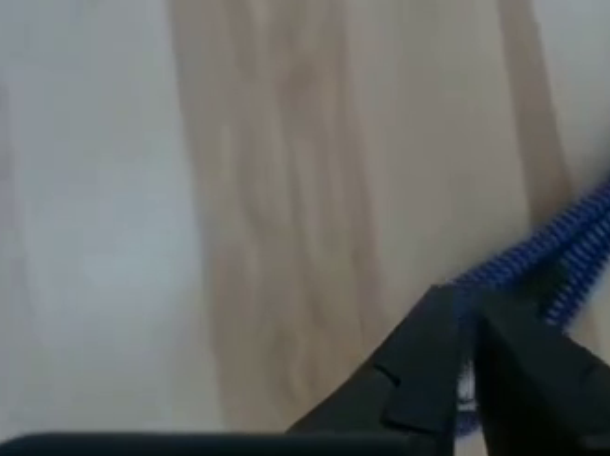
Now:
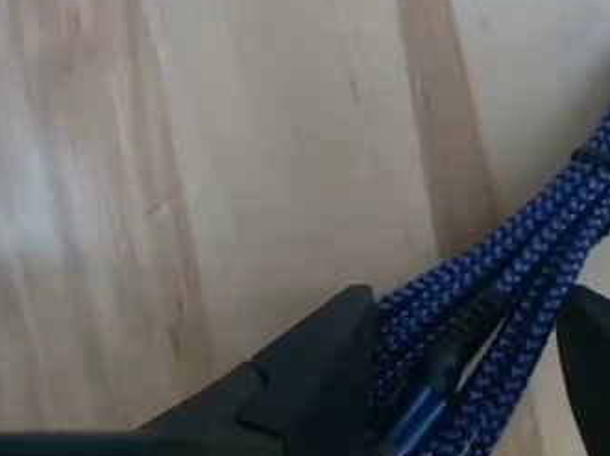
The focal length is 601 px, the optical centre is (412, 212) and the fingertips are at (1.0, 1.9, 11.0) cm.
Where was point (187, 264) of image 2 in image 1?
[365, 227]
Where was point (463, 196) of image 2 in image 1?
[547, 177]
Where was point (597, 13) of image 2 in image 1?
out of view
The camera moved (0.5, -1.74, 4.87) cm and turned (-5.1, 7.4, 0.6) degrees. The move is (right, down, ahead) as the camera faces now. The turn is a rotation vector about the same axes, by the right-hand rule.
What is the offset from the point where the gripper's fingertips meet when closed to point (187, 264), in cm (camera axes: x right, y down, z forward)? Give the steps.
Match in image 1: (365, 227)
Lens distortion: small
With the camera's turn undone = (365, 227) rotated by (5.1, -7.4, -0.6) degrees = (285, 174)
Shift in x = 285 − 187 = 98 px
Pixels from centre = 285 − 412 = -127 px
Depth = (focal length × move right − pixels from centre × move ahead) / shift = (601 × 0.5 − (-127) × 4.87) / 98 = (300.5 − (-618.49)) / 98 = 918.99 / 98 = 9.4 cm
Right of the camera = (x − centre x) × depth / focal length = (187 − 412) × 9.4 / 601 = -3.5 cm
Down from the camera = (y − centre y) × depth / focal length = (264 − 212) × 9.4 / 601 = 0.8 cm
Offset = (right, down, depth) − fingertips = (-3.5, 0.8, 9.4) − (1.0, 1.9, 11.0) = (-4.5, -1.1, -1.6) cm
Would closing now pinch that exact spot? maybe
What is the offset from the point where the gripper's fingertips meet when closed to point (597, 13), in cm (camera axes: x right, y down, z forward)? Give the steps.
Match in image 1: out of view, so can't triangulate
Depth ≈ 10.1 cm
Right of the camera = (x − centre x) × depth / focal length = (597 − 412) × 10.1 / 601 = 3.1 cm
Down from the camera = (y − centre y) × depth / focal length = (13 − 212) × 10.1 / 601 = -3.3 cm
Offset = (right, down, depth) − fingertips = (3.1, -3.3, 10.1) − (1.0, 1.9, 11.0) = (2.1, -5.2, -0.9) cm
Would closing now pinch that exact spot? no
